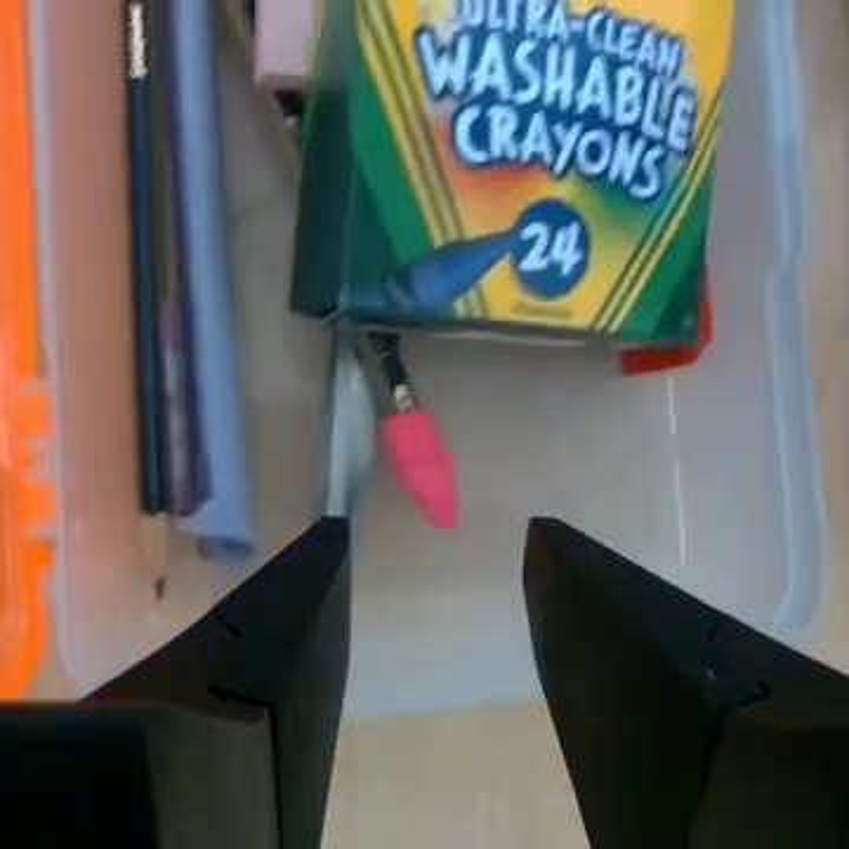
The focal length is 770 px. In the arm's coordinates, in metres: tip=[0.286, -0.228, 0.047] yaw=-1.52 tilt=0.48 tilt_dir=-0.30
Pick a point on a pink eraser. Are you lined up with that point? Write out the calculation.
Pink eraser: pixel (409, 428)
Where the gripper would land: (367, 547)
Error right in the picture ≈ 0.005 m
Error up in the picture ≈ 0.024 m
Picture right, in the arm's axes = (cos(yaw), sin(yaw)) = (cos(-1.52), sin(-1.52)) = (0.051, -0.999)
Picture up, in the arm's axes = (-sin(yaw), cos(yaw)) = (0.999, 0.051)
Move = error right * picture right + error up * picture up = 0.005 * (0.051, -0.999) + 0.024 * (0.999, 0.051) = (0.024, -0.004) m
Target = tip + move = (0.286, -0.228) + (0.024, -0.004) = (0.310, -0.232) m
Length of the move = sqrt(0.024^2 + (-0.004)^2) = 0.024 m
Lined up (within 0.02 m)? 0.024 >= 0.02, so no
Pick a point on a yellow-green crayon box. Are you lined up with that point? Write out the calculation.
Yellow-green crayon box: pixel (512, 121)
Where the gripper would land: (367, 547)
Error right in the picture ≈ 0.017 m
Error up in the picture ≈ 0.073 m
Picture right, in the arm's axes = (cos(yaw), sin(yaw)) = (cos(-1.52), sin(-1.52)) = (0.051, -0.999)
Picture up, in the arm's axes = (-sin(yaw), cos(yaw)) = (0.999, 0.051)
Move = error right * picture right + error up * picture up = 0.017 * (0.051, -0.999) + 0.073 * (0.999, 0.051) = (0.074, -0.013) m
Target = tip + move = (0.286, -0.228) + (0.074, -0.013) = (0.360, -0.241) m
Length of the move = sqrt(0.074^2 + (-0.013)^2) = 0.075 m
Lined up (within 0.02 m)? 0.075 >= 0.02, so no
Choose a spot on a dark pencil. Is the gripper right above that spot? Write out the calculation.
Dark pencil: pixel (140, 83)
Where the gripper would land: (367, 547)
Error right in the picture ≈ -0.049 m
Error up in the picture ≈ 0.090 m
Picture right, in the arm's axes = (cos(yaw), sin(yaw)) = (cos(-1.52), sin(-1.52)) = (0.051, -0.999)
Picture up, in the arm's axes = (-sin(yaw), cos(yaw)) = (0.999, 0.051)
Move = error right * picture right + error up * picture up = -0.049 * (0.051, -0.999) + 0.090 * (0.999, 0.051) = (0.087, 0.054) m
Target = tip + move = (0.286, -0.228) + (0.087, 0.054) = (0.373, -0.174) m
Length of the move = sqrt(0.087^2 + 0.054^2) = 0.102 m
Lined up (within 0.02 m)? 0.102 >= 0.02, so no
